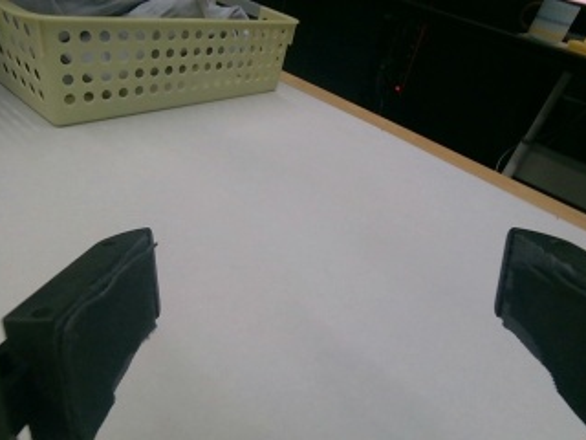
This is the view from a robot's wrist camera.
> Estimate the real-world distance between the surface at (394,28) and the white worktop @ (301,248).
~64 inches
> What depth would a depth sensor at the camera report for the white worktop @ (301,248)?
~10 inches
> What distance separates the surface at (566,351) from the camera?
~3 inches
